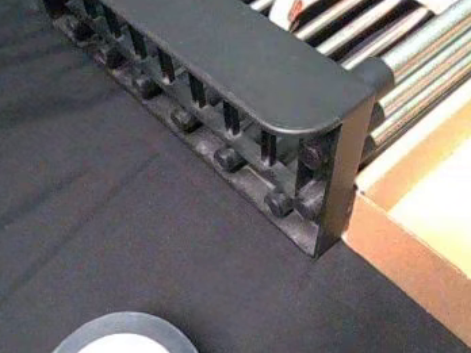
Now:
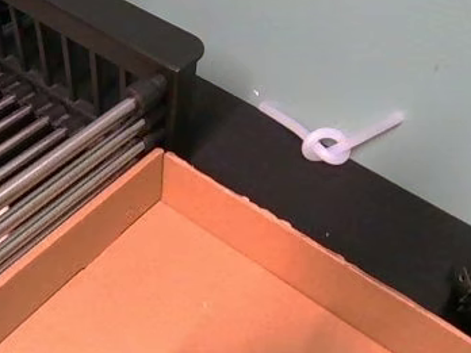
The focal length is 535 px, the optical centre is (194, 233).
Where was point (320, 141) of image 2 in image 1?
out of view
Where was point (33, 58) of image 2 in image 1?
out of view
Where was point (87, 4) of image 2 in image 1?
out of view
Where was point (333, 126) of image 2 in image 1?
out of view
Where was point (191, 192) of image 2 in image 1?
out of view
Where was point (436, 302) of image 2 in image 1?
out of view
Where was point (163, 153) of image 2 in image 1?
out of view
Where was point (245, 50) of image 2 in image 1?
out of view
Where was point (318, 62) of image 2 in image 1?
out of view
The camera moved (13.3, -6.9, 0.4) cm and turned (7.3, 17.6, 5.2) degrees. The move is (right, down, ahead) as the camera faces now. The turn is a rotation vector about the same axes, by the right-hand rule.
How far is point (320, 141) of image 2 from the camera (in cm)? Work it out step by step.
Match in image 1: out of view, so can't triangulate
Depth by eye ≈ 34.6 cm
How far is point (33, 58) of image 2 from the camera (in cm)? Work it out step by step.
Match in image 1: out of view, so can't triangulate
Depth by eye ≈ 35.7 cm
